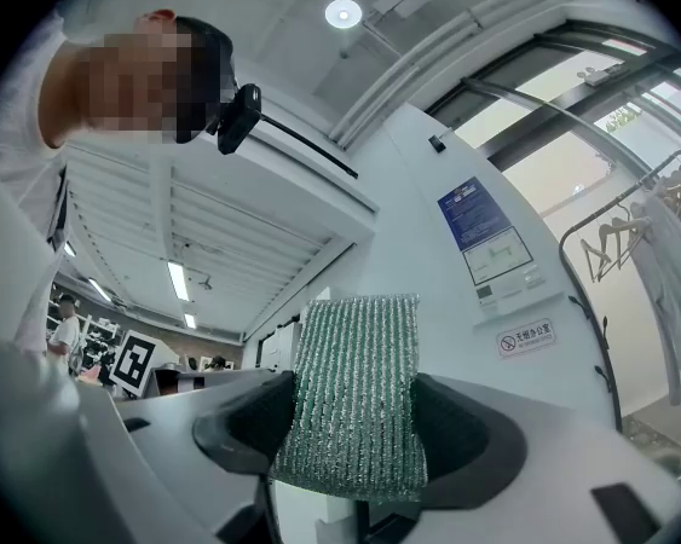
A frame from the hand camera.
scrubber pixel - (358, 391)
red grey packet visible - NO
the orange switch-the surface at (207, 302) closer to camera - No orange switch visible
